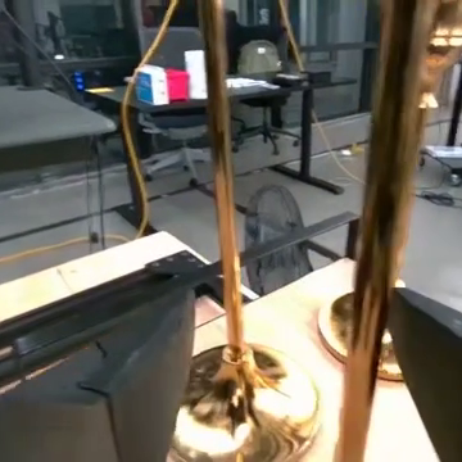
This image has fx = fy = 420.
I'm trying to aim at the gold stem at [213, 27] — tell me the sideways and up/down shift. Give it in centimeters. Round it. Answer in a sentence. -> You point straight at the gold stem at [213, 27] after moving 2 centimetres to the left and 7 centimetres up.
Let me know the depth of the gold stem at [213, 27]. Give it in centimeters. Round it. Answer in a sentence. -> The camera depth at the gold stem at [213, 27] is 11 centimetres.
